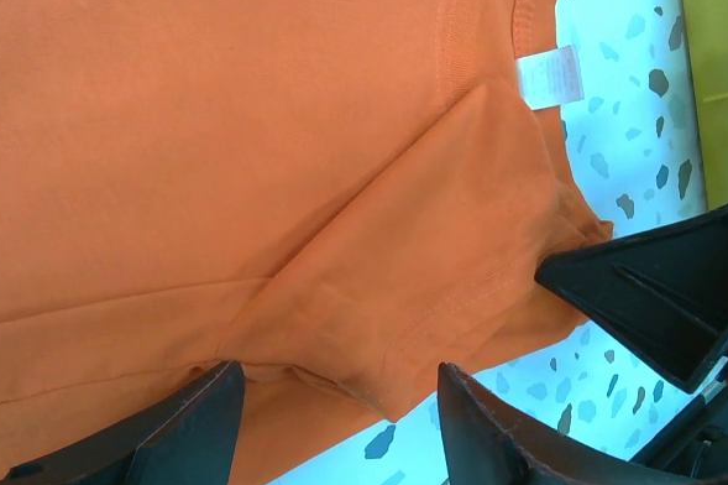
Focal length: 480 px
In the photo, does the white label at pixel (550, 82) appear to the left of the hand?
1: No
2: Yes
1
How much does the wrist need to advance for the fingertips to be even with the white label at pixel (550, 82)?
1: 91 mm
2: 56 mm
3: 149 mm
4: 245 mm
3
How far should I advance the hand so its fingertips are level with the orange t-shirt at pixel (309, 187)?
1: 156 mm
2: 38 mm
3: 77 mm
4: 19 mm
3
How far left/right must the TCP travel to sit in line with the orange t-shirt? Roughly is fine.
left by 13 mm
